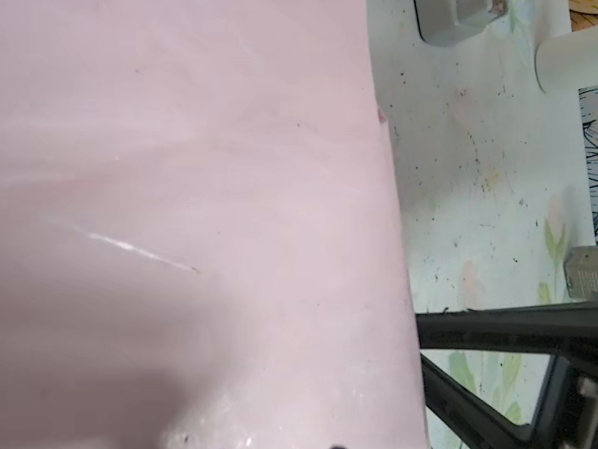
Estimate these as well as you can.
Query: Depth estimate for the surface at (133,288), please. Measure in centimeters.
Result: 9.4
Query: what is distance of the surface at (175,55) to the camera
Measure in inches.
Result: 3.9
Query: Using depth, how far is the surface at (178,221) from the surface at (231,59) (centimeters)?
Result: 3.8
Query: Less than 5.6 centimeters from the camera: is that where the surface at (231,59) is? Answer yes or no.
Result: no
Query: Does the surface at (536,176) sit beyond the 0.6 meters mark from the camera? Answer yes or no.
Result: no
